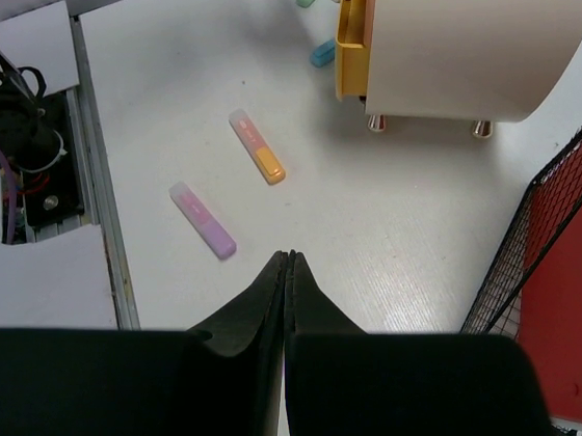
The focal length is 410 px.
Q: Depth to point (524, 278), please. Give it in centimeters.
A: About 28.8cm.
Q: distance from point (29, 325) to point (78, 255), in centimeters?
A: About 9.2cm.
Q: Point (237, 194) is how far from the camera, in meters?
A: About 0.504m.
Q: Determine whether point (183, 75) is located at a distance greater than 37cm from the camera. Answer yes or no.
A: Yes.
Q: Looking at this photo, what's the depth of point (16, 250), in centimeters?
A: About 51.5cm.
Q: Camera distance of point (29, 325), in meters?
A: About 0.475m.
